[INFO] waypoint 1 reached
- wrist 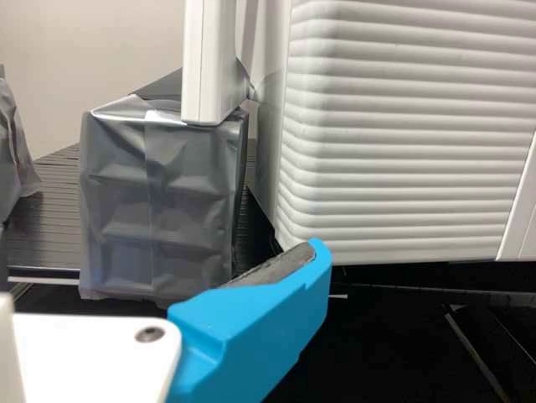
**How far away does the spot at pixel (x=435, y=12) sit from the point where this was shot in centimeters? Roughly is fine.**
17 cm.

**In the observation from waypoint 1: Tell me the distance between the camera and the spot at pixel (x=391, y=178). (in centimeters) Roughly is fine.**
19 cm.

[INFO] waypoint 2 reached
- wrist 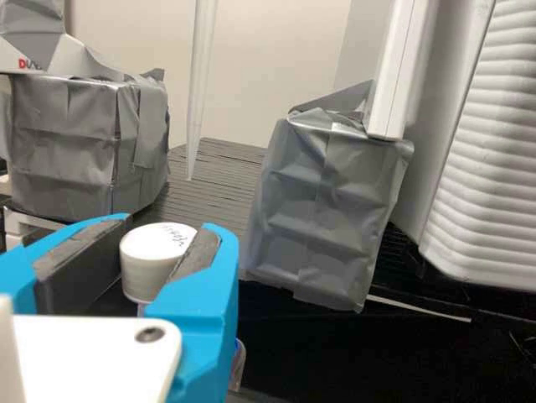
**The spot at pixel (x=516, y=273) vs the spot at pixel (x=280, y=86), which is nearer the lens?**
The spot at pixel (x=516, y=273).

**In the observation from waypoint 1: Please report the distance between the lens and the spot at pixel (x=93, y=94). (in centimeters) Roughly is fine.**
74 cm.

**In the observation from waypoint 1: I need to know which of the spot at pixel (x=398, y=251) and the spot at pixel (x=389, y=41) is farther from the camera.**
The spot at pixel (x=398, y=251).

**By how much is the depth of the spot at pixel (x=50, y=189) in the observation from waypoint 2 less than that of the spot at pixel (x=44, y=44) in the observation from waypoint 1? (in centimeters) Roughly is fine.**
42 cm.

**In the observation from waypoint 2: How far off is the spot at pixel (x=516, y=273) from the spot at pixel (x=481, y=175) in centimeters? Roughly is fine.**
6 cm.

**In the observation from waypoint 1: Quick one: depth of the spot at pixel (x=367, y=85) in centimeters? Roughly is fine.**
17 cm.

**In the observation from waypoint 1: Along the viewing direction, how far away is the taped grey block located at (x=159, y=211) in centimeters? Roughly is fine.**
21 cm.

